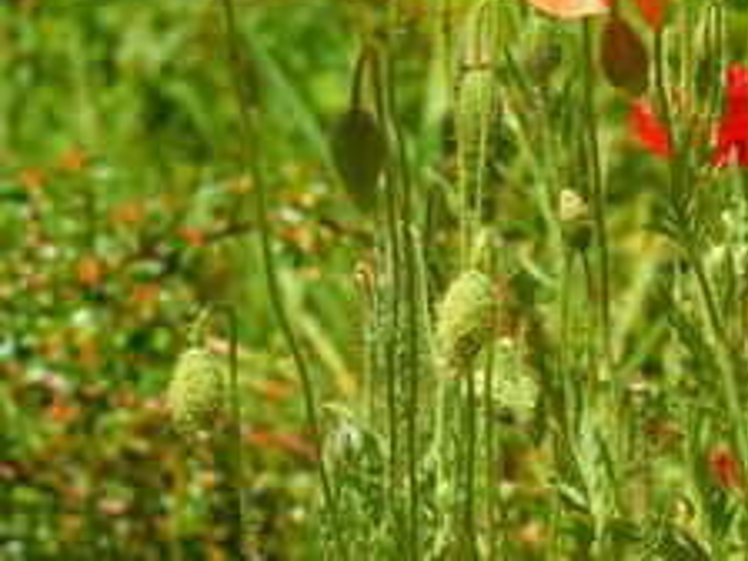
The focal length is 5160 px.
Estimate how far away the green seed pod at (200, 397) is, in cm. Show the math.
Endpoints: (196, 345), (196, 438)
Actual span ~ 2.6 cm
Apparent span = 438 - 345 = 93 px
Depth = focal length * actual span / apparent span = 5160 * 2.6 / 93 = 144.3 cm
